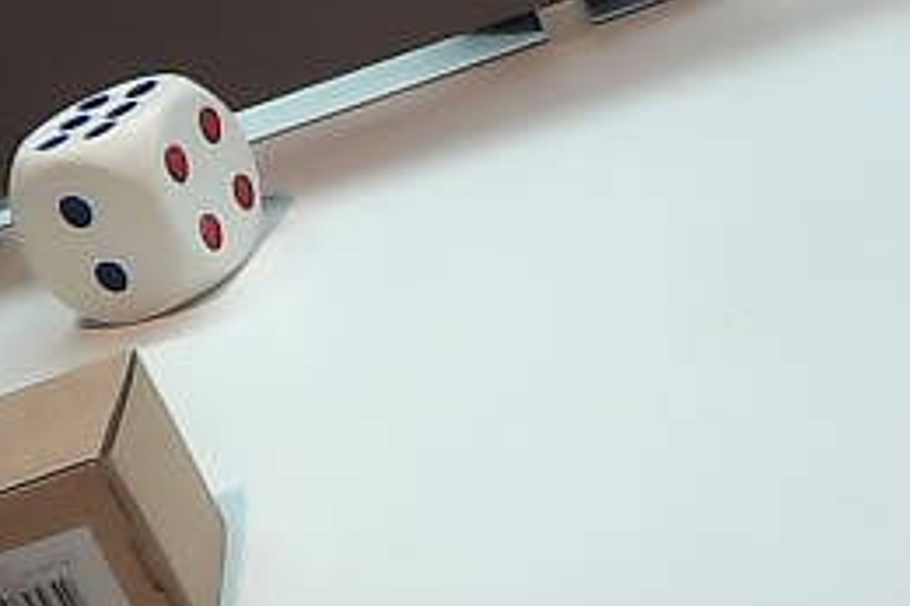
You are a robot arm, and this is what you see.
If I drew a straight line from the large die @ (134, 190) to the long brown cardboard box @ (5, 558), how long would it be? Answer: 23.7 cm
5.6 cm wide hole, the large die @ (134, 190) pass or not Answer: no
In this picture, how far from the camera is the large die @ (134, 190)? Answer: 64.4 cm
